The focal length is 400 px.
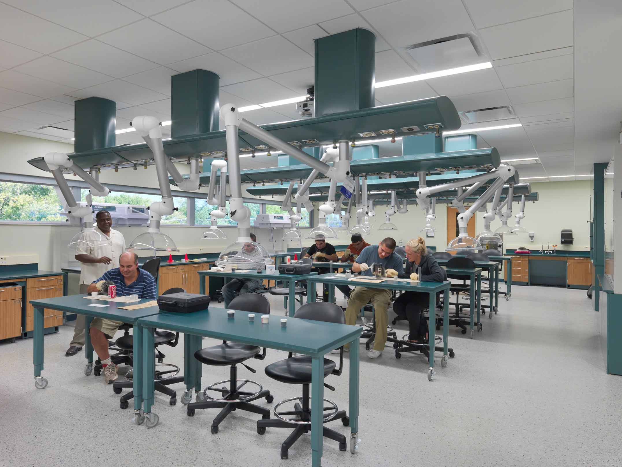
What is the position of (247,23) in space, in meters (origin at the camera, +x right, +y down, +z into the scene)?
(-0.44, -1.46, 2.84)

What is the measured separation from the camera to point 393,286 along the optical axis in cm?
436

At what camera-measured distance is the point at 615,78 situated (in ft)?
10.1

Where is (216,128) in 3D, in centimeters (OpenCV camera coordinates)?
(-86, -96, 375)

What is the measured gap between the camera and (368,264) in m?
5.53

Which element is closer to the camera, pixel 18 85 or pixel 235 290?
pixel 18 85

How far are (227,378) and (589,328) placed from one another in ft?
17.4

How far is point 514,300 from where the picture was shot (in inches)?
326

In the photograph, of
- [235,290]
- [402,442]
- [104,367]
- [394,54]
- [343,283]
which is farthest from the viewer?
[235,290]

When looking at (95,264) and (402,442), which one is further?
(95,264)

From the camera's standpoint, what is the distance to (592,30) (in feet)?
7.94

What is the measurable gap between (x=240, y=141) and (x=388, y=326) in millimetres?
3645

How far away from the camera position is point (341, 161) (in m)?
2.60

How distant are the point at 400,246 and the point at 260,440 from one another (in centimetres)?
579

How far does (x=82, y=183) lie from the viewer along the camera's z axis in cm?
675

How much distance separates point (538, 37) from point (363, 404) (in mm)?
3113

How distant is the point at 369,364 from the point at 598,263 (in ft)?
15.5

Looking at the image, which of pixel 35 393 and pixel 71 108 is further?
pixel 71 108

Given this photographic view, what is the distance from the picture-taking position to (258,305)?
3.57 m

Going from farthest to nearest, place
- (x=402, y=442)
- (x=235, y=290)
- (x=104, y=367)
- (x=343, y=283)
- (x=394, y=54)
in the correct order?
(x=235, y=290) > (x=343, y=283) > (x=104, y=367) > (x=394, y=54) > (x=402, y=442)

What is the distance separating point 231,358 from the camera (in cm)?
302

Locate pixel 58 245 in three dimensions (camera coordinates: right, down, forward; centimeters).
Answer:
(-396, 18, 654)

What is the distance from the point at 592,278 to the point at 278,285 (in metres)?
7.04
